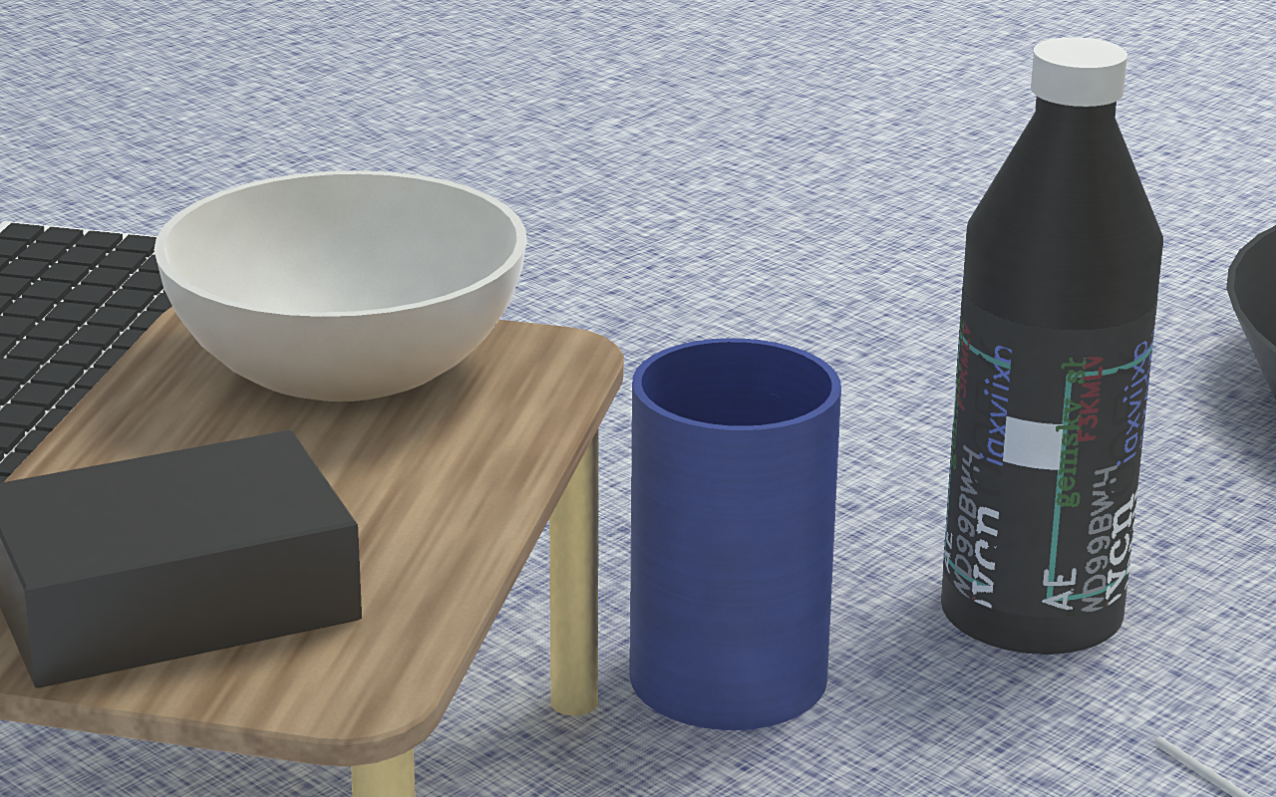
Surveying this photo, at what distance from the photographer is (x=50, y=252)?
46.76 inches

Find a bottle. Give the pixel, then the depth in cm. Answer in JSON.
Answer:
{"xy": [1053, 371], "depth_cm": 87.7}

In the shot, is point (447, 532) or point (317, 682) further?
point (447, 532)

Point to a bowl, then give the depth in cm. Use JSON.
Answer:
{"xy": [342, 268], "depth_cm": 86.3}

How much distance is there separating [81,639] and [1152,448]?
0.53 meters

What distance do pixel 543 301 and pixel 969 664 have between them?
33.7 cm

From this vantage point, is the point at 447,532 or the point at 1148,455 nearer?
the point at 447,532

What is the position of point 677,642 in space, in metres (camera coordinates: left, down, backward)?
(-0.013, 0.080, -0.872)

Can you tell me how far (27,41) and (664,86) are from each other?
0.36 m

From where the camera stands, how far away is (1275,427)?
108.2 centimetres

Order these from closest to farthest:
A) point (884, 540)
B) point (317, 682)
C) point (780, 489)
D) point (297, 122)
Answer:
point (317, 682) < point (780, 489) < point (884, 540) < point (297, 122)

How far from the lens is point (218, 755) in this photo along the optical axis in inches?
34.08

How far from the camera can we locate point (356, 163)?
1.33m

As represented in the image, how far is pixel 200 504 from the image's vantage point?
69.1 cm

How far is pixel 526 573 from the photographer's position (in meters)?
0.97

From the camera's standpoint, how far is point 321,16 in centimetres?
153.9

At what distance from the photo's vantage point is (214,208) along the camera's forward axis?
2.762 feet

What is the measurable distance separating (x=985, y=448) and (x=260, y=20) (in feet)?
2.46

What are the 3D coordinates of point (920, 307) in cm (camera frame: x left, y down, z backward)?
(-12.5, -4.1, -118.4)
